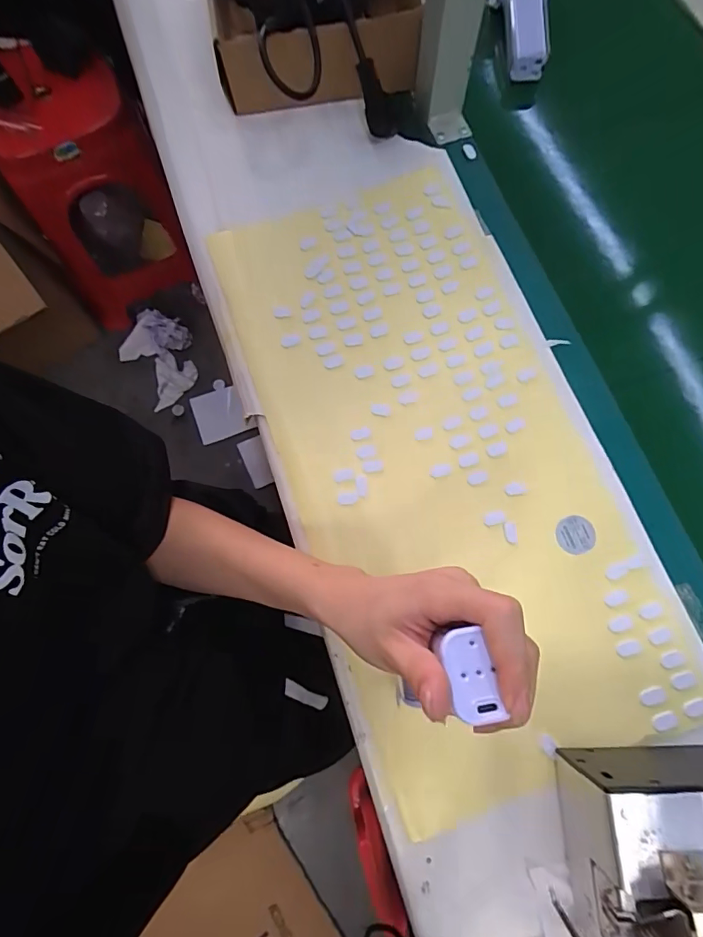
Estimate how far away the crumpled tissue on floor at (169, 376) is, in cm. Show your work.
Edge pixels: (155, 309), (155, 412)
Actual size ≈ 26.4 cm
Apparent size = 412 − 309 = 103 px
Focal length ≈ 470 px
Distance = focal length × actual size ÷ apparent size = 470 × 26.4 ÷ 103 = 120.5 cm
